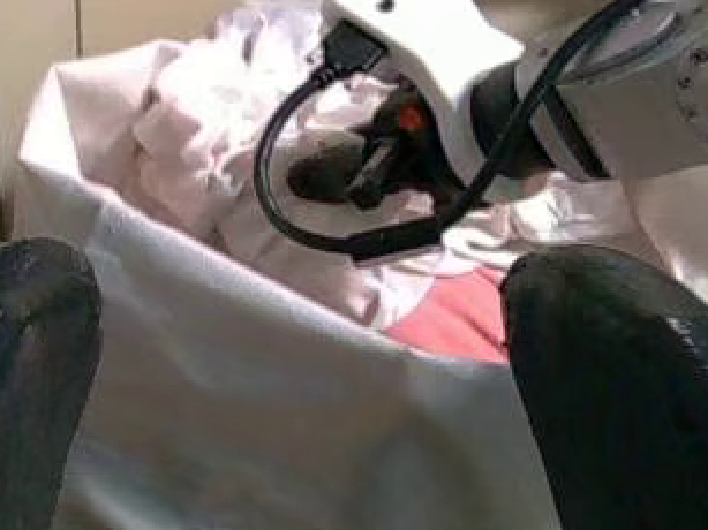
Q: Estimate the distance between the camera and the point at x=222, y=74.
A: about 0.475 m
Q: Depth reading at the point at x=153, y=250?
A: about 0.284 m
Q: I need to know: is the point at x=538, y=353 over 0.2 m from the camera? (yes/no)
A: no
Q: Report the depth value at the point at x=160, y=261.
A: about 0.283 m
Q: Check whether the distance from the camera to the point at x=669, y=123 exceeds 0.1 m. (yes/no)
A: yes
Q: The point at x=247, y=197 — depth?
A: about 0.450 m
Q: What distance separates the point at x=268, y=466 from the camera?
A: about 0.292 m
